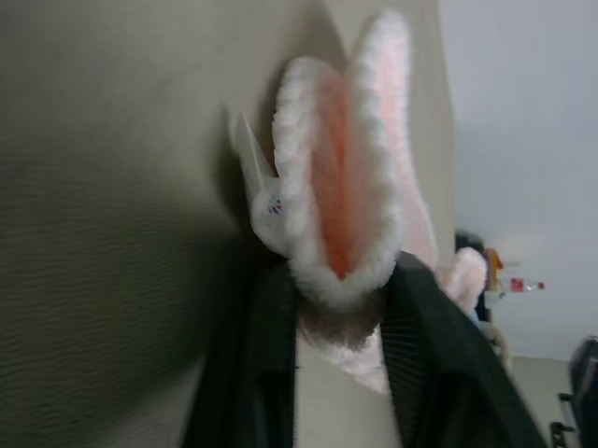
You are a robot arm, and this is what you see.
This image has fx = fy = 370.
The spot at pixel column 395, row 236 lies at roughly 3.0 inches from the camera.
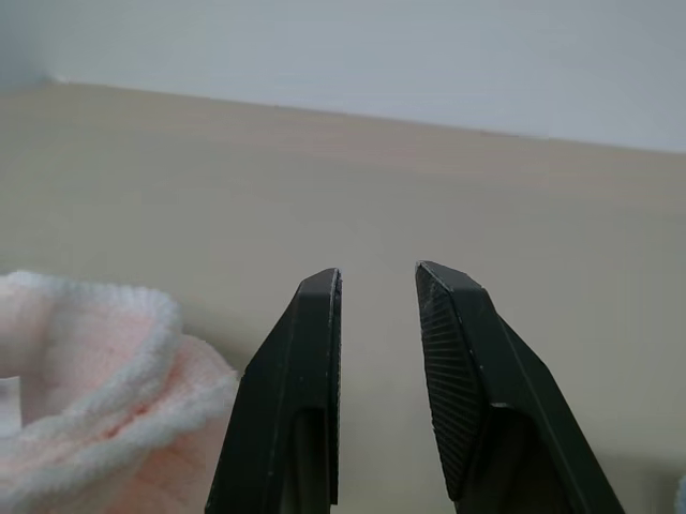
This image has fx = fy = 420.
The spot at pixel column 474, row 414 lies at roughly 2.4 inches from the camera.
